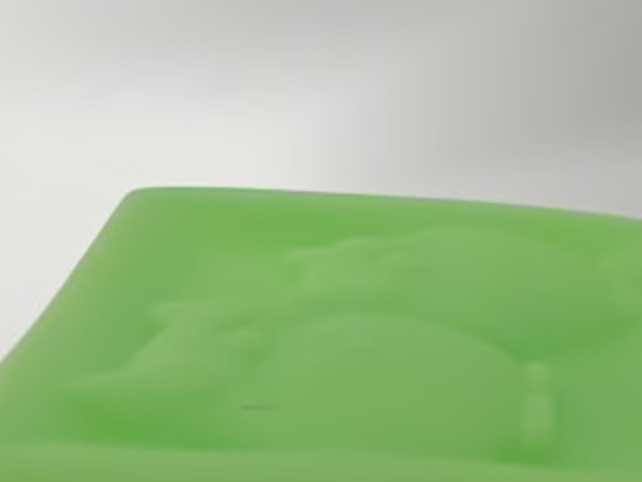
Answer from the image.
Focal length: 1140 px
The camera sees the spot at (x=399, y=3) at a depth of 21.4 centimetres.
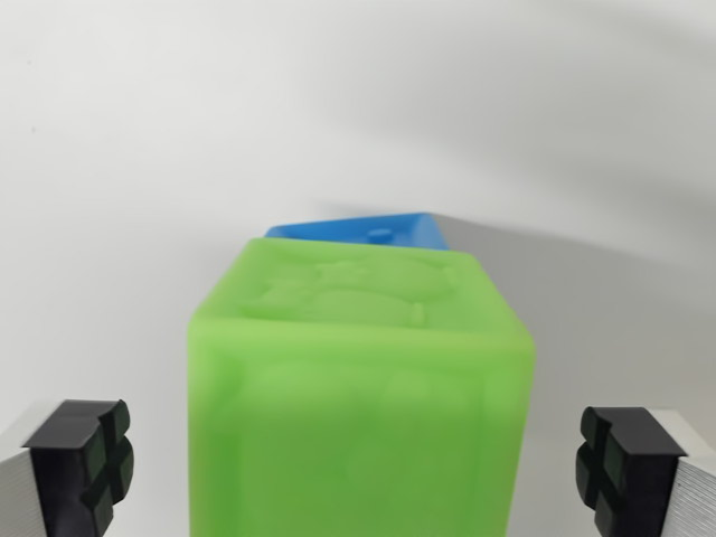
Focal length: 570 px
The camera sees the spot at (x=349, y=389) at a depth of 9.2 centimetres.
